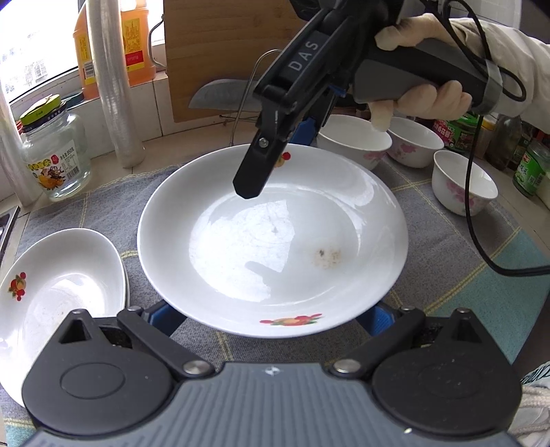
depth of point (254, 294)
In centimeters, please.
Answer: It's about 15.3 centimeters away.
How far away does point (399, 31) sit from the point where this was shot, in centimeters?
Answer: 11.1 centimeters or so.
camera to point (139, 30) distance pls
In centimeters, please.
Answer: The camera is 27.2 centimeters from point (139, 30).
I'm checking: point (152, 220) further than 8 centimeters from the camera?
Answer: Yes.
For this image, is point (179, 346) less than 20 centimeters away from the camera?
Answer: Yes.
